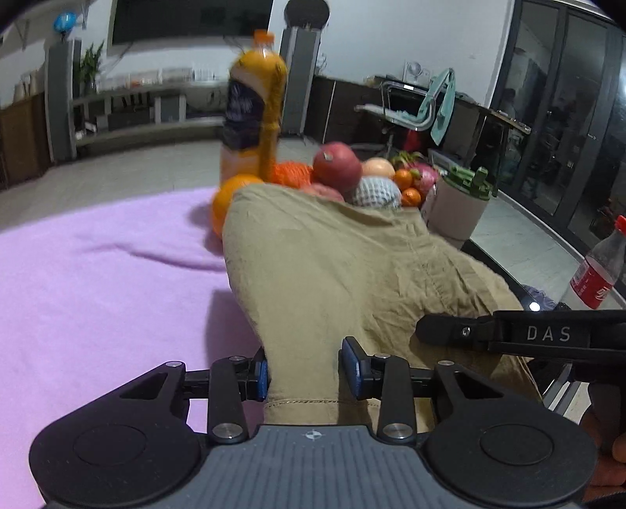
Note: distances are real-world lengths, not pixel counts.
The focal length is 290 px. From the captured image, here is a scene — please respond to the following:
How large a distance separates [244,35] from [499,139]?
2.46m

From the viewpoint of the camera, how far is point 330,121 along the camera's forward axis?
200.9 cm

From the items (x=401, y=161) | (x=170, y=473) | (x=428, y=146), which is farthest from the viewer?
(x=428, y=146)

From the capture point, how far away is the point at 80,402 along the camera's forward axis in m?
0.19

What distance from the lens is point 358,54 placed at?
1965mm

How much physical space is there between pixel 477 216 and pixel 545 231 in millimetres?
2357

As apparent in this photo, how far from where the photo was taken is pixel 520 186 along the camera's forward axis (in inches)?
84.37

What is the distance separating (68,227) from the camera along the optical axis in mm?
362

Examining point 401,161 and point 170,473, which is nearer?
point 170,473

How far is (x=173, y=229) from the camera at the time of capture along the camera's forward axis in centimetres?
40.4

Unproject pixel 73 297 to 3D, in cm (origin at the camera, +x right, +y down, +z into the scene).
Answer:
(-29.9, 2.5, 27.0)

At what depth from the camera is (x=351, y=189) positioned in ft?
1.53

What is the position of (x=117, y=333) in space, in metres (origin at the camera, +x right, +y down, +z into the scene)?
(-0.208, 0.059, 0.254)

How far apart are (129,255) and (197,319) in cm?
16.1

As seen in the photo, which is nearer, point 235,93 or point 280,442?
point 280,442

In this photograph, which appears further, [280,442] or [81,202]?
[81,202]

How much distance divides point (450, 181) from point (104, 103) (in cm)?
227.9

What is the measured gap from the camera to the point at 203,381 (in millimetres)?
89

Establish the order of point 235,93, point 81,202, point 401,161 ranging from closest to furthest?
point 235,93, point 401,161, point 81,202

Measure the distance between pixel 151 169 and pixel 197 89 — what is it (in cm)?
83.5

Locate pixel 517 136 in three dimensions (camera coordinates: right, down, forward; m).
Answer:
(2.019, -1.398, 2.111)

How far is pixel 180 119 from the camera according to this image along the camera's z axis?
1695mm

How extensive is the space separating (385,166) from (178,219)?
38.2 centimetres
